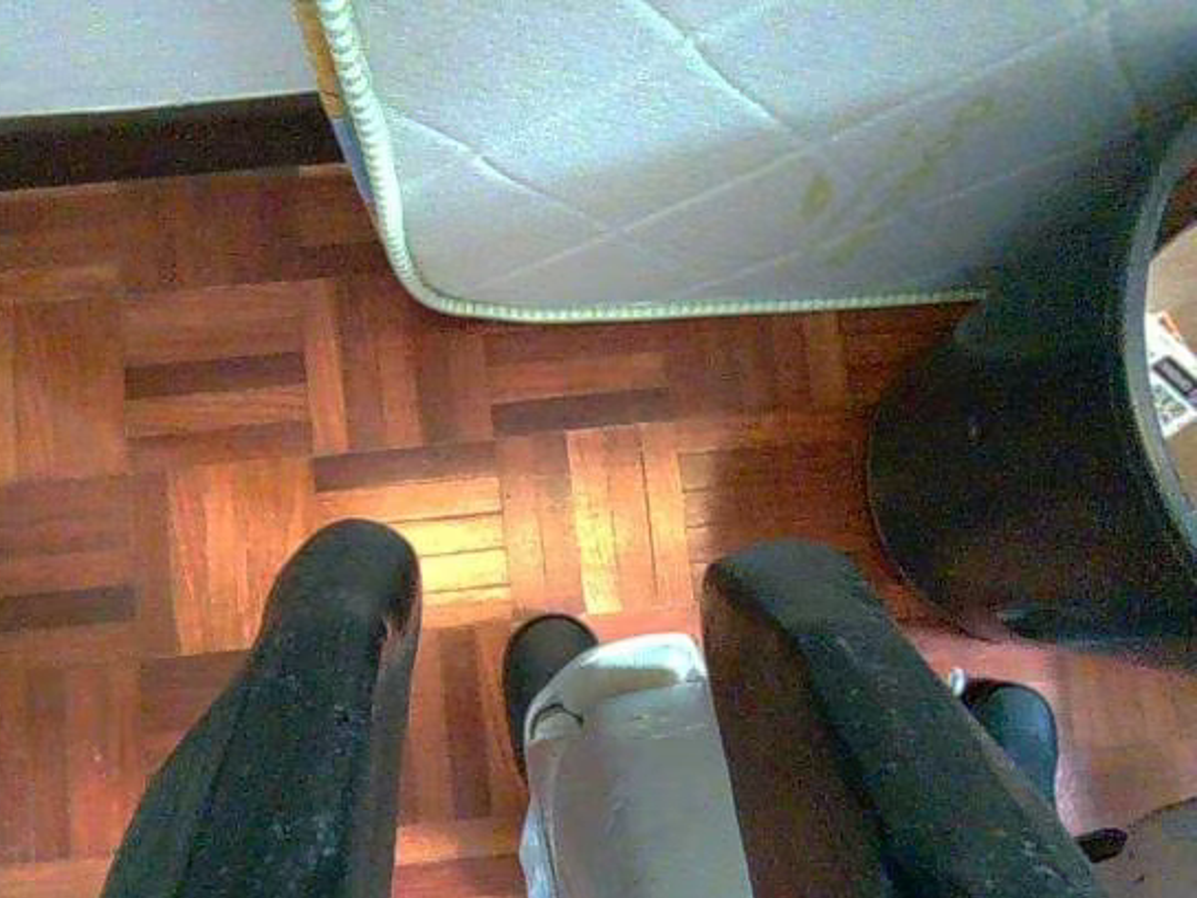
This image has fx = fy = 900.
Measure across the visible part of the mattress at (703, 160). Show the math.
Physical size ≈ 35.1 cm
Endpoints: (350, 160), (1103, 160)
Size in pixels = 1103 − 350 = 753 px
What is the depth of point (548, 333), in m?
0.626
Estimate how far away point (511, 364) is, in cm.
62.4
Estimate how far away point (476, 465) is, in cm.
61.9
